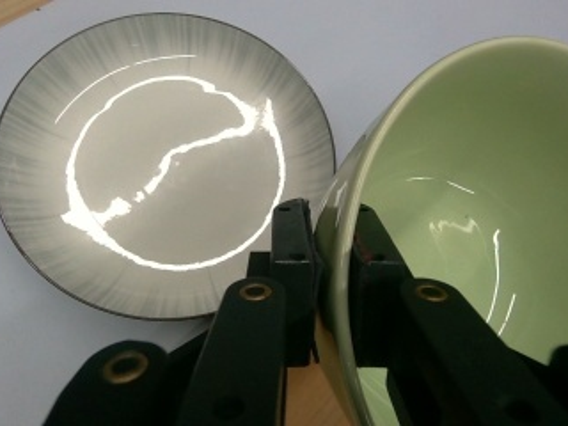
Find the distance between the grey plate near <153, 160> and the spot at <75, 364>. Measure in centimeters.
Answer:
About 11.9 centimeters
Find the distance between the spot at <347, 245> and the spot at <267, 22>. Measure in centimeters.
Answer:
About 25.5 centimeters
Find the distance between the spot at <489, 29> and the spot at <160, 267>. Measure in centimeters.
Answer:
About 32.5 centimeters
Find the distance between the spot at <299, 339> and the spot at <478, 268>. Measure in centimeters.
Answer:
About 11.5 centimeters
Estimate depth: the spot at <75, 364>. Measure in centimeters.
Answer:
About 19.9 centimeters
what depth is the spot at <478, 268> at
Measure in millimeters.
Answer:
About 160 millimeters
